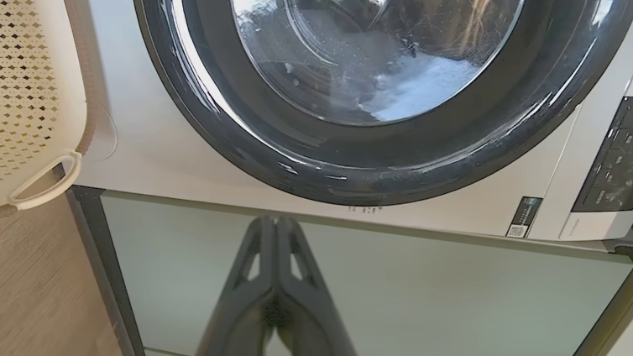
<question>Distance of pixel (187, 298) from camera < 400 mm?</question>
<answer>No.</answer>
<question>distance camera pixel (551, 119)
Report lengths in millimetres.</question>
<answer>448</answer>
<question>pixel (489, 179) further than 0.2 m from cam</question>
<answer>Yes.</answer>
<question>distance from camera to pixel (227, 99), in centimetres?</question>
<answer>48.3</answer>
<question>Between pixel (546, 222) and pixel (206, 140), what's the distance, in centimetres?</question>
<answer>45.1</answer>
